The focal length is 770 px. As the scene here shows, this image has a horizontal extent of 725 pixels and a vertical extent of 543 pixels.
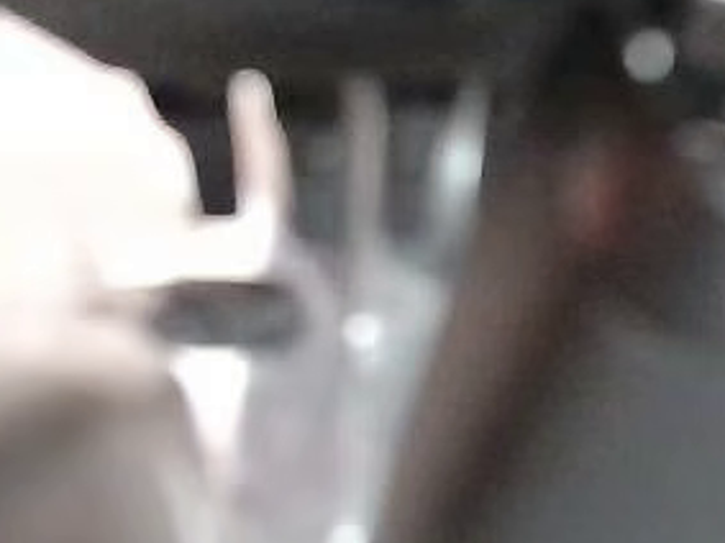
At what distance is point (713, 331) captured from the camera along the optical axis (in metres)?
0.05

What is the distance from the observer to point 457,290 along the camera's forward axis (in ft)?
0.22

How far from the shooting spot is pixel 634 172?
0.162 feet

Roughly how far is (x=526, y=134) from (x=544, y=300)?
0.042ft

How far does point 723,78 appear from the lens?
5.1 centimetres

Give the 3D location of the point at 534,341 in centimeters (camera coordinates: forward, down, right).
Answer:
(5.7, 0.5, 1.3)

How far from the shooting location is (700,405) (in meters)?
0.05

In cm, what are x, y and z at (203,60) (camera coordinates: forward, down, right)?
(6.9, -1.9, -1.4)

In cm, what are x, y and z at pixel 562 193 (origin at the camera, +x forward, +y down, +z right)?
(5.4, -0.5, 1.4)

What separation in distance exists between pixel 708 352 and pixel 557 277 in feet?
0.04

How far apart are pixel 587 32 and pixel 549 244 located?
0.049 ft

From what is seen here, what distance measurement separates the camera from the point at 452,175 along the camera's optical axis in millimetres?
134

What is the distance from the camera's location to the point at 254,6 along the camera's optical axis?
0.06 meters

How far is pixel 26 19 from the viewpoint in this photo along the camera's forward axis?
0.218 ft

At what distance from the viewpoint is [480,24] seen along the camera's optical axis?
60 mm
